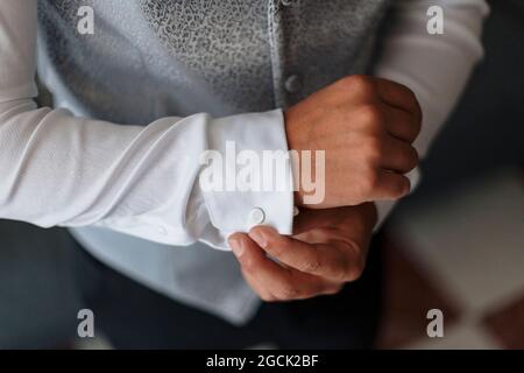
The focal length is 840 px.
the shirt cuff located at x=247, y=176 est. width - 6.4cm
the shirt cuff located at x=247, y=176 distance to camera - 58.1cm
